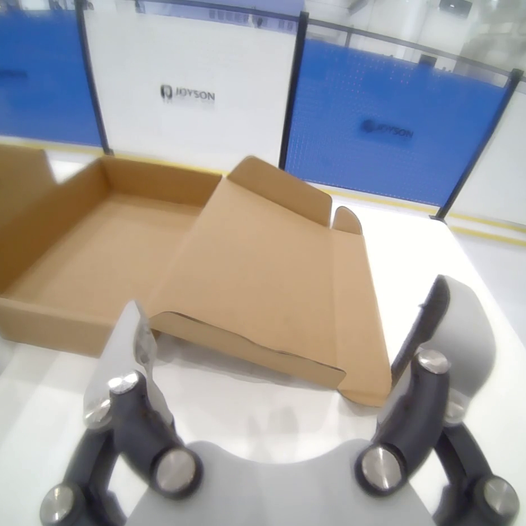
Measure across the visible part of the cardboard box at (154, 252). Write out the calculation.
True span ≈ 48.5 cm
Endpoints: (3, 226), (373, 292)
Apparent span = √((373 − 3)² + (292 − 226)²) = 376 px
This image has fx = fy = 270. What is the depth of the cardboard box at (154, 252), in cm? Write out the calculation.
Distance from the camera = focal length × true span / apparent span = 270 × 48.5 / 376 = 34.8 cm
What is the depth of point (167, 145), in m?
2.181
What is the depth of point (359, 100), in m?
1.880
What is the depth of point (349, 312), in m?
0.364
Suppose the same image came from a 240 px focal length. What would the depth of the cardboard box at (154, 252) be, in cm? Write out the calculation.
Distance from the camera = focal length × true span / apparent span = 240 × 48.5 / 376 = 31.0 cm
